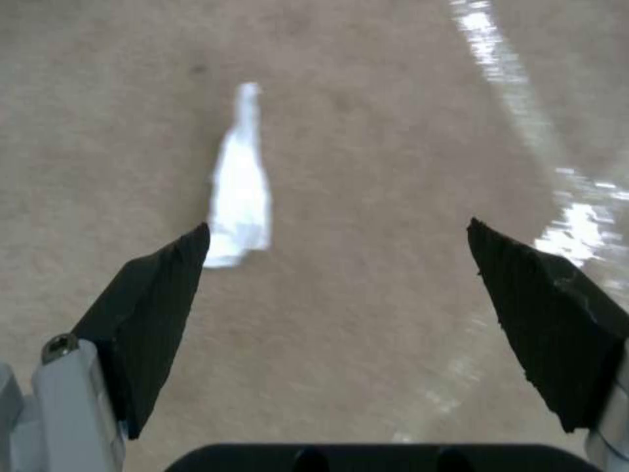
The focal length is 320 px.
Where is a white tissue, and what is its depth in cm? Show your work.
Pixel: (239, 217)
Endpoints: (213, 174), (266, 178)
Size in the image = sqrt((266 - 213)**2 + (178 - 174)**2) = 53 px
Real size ~ 5.3 cm
Depth = focal length * real size / size in the image = 320 * 5.3 / 53 = 32.0 cm
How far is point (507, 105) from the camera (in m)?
0.38
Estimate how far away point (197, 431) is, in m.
0.30
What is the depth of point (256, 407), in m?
0.31
